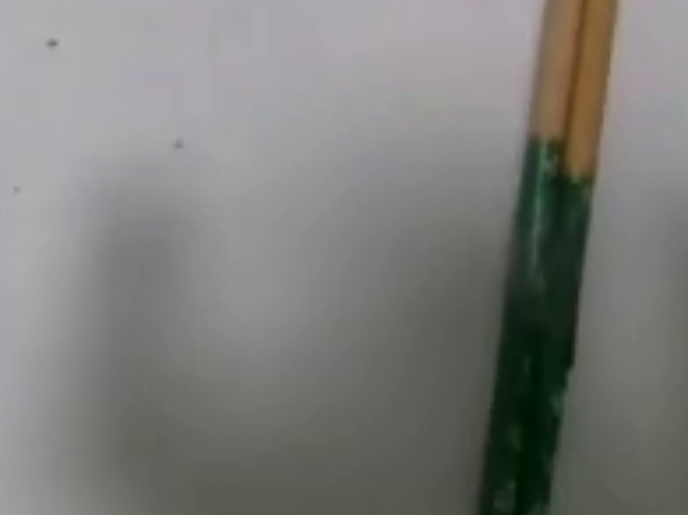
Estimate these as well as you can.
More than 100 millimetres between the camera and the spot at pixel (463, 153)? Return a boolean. true
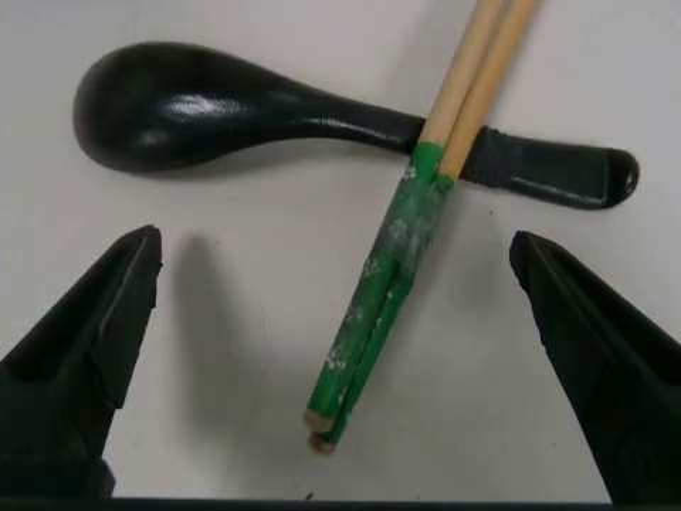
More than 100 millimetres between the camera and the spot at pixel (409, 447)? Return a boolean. true
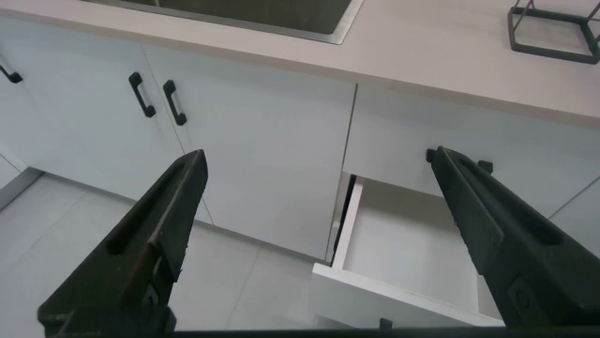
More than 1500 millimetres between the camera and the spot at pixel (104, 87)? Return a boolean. false
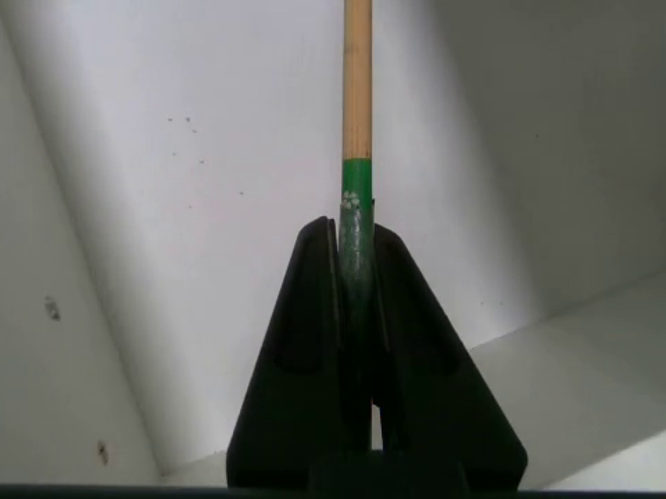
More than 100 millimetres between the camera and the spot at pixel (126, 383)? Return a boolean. true
